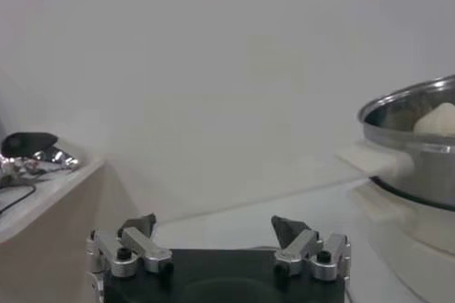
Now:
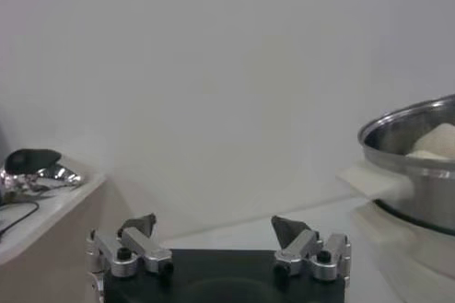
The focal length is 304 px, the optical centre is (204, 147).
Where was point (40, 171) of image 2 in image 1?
[37, 154]
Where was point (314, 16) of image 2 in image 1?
out of view
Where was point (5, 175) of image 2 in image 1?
[1, 159]
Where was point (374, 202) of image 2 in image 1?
[372, 180]
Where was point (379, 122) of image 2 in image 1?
[380, 101]
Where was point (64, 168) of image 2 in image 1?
[61, 152]
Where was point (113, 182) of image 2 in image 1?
[111, 167]
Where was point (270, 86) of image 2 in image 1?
[269, 68]
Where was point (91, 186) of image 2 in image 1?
[88, 169]
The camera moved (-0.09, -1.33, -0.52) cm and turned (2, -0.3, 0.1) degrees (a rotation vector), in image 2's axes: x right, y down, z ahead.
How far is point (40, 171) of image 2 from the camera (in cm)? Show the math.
Match in image 1: (37, 154)
Lens distortion: small
Without the rotation = (37, 154) rotated by (-2, 0.3, -0.1) degrees = (39, 165)
Disparity in y = 165 - 171 = -6 px, too small to triangulate
Estimated depth ≈ 66.9 cm
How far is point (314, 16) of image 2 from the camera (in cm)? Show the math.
Match in image 1: out of view, so can't triangulate
Estimated depth ≈ 62.1 cm
